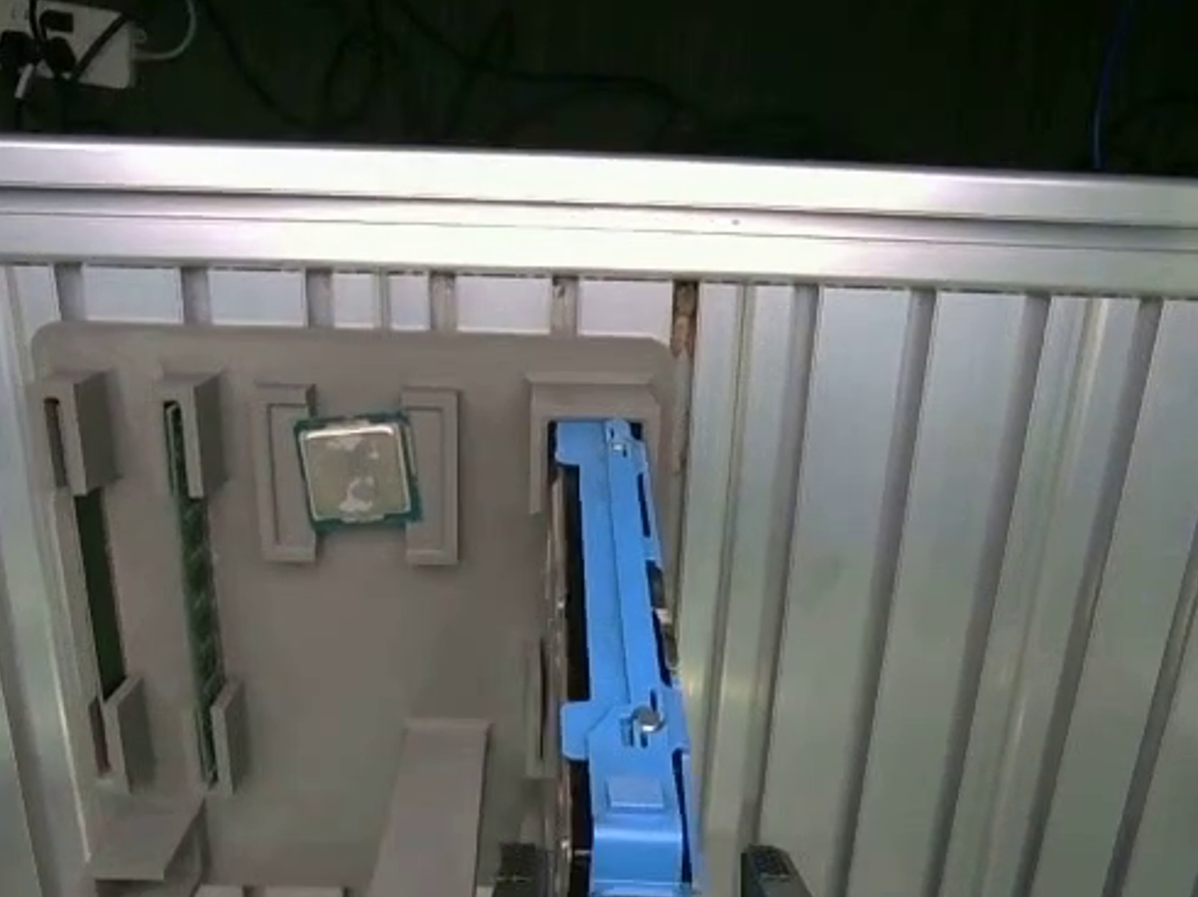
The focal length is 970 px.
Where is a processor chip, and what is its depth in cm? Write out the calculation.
Pixel: (355, 470)
Opposite edges: (302, 476), (411, 466)
Size in the image = √((411 - 302)² + (476 - 466)²) = 109 px
Physical size ≈ 3.5 cm
Distance = focal length × physical size / size in the image = 970 × 3.5 / 109 = 31.1 cm
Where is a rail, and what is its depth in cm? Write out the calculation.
Pixel: (597, 218)
Opposite edges: (592, 272), (595, 160)
Size in the image = √((595 - 592)² + (272 - 160)²) = 112 px
Physical size ≈ 3.4 cm
Distance = focal length × physical size / size in the image = 970 × 3.4 / 112 = 29.4 cm
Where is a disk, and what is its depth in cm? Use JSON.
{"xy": [612, 626], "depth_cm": 21.4}
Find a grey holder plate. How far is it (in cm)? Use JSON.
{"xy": [299, 719], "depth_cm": 35.5}
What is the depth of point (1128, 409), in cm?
33.9
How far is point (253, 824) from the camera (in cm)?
36.9
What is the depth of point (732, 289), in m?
0.32
